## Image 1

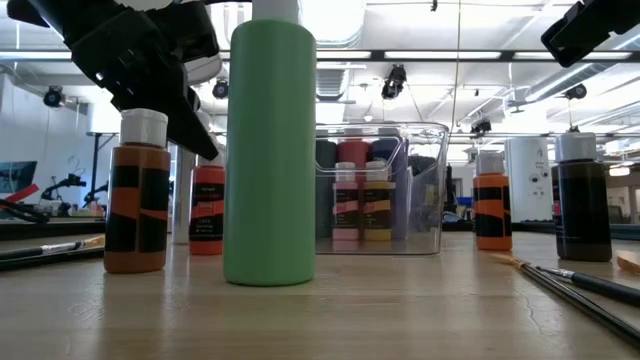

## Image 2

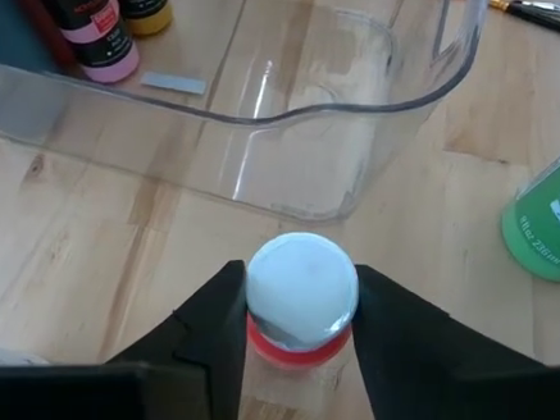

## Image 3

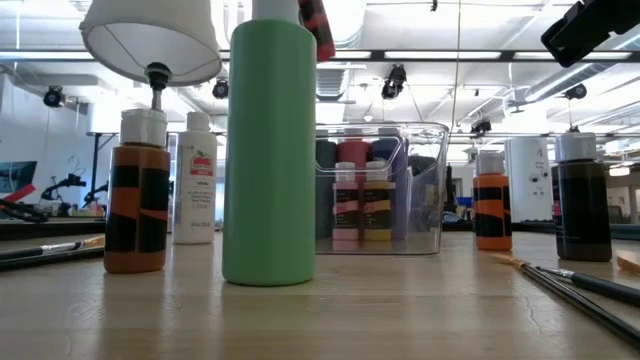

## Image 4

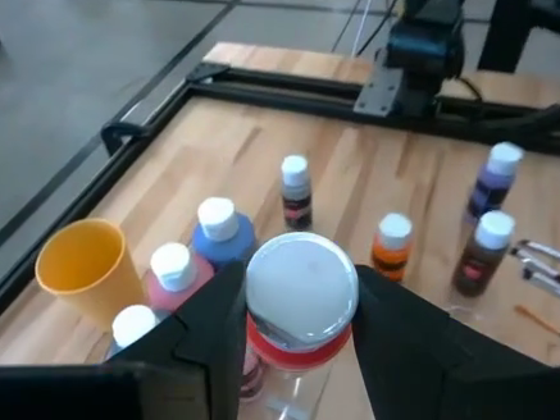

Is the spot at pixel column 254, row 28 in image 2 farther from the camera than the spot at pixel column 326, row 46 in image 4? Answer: no
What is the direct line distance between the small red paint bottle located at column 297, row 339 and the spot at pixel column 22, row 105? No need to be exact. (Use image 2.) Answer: 0.16 m
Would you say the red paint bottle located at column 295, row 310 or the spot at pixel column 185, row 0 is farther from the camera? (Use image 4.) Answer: the spot at pixel column 185, row 0
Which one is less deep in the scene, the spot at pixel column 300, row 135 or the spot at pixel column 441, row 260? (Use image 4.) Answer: the spot at pixel column 441, row 260
